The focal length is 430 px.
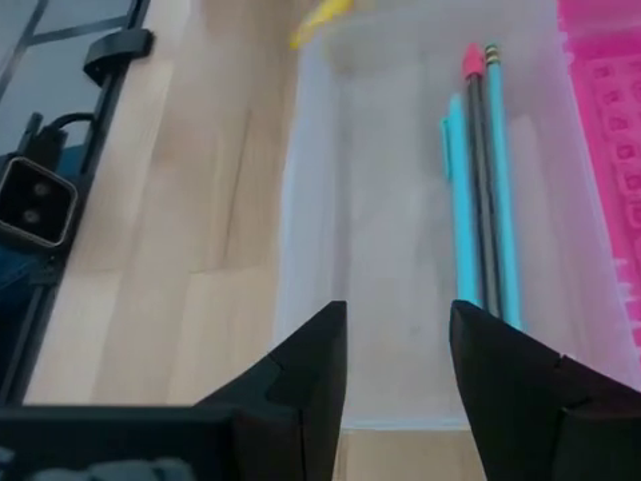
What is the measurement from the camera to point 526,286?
18.5 cm

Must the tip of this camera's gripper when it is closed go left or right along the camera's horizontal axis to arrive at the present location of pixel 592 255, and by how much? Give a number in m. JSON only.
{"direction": "right", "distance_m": 0.086}

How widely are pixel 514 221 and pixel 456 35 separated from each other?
11.9 centimetres

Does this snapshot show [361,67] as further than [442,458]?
Yes

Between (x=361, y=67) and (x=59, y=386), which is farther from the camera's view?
(x=361, y=67)

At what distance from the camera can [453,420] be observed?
17.1 centimetres

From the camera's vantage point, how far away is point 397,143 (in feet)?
0.79

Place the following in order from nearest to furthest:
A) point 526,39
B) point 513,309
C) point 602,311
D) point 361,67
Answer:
point 602,311
point 513,309
point 526,39
point 361,67

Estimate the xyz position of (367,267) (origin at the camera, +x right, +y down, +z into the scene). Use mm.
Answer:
(24, 14, 215)

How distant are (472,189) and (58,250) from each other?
0.807 feet

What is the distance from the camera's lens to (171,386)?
224mm

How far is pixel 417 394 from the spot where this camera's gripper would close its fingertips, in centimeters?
9.1

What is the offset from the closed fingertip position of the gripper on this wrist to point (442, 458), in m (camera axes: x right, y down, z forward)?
(0.030, 0.069, 0.063)

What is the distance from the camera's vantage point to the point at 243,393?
6.2 cm

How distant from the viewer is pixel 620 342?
0.14m

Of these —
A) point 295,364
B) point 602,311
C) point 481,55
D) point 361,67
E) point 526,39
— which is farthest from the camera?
point 361,67

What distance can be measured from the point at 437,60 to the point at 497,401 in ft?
0.75

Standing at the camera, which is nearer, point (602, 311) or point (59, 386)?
point (602, 311)

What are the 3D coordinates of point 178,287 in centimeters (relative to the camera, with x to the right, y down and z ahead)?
(-7.8, 2.6, 24.8)

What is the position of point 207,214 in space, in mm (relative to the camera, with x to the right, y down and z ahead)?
(-66, -15, 262)

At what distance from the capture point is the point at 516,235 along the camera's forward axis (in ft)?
0.64

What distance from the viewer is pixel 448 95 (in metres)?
0.24

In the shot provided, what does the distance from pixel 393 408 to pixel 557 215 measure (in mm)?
113

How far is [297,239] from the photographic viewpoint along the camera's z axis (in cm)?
20.5

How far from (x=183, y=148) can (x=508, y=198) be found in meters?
0.20

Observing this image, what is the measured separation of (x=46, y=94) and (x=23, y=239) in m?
1.93

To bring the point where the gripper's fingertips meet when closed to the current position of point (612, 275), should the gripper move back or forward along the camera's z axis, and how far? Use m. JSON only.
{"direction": "forward", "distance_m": 0.037}
